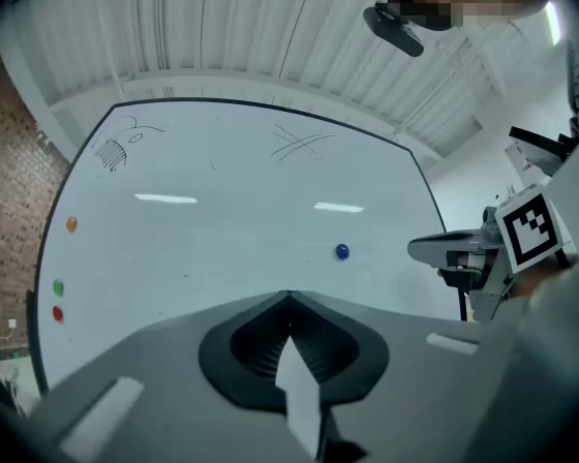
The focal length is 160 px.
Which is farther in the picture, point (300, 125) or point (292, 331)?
point (300, 125)

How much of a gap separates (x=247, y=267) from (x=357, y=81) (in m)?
2.234

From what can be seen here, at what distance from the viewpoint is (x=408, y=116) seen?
1.601 m

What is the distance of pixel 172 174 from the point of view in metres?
0.249

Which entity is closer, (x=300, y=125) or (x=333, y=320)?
(x=333, y=320)

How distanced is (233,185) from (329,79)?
194.7 cm

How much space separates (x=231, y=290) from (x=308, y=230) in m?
0.169

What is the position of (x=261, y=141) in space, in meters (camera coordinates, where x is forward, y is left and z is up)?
(0.333, 0.069, 0.215)

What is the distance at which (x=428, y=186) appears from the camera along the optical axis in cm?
51.9

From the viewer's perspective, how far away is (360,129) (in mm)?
491

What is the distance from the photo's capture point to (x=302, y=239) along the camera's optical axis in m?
0.283

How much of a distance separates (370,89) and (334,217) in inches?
85.94

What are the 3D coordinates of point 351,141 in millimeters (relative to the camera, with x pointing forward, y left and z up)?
(441, -203, 294)

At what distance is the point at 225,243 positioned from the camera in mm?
243

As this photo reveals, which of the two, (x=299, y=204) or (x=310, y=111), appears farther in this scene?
(x=310, y=111)

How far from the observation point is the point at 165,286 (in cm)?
19.7

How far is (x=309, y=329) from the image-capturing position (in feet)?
0.287

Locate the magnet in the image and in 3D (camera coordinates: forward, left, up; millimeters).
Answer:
[342,252], at (289, -101, -41)
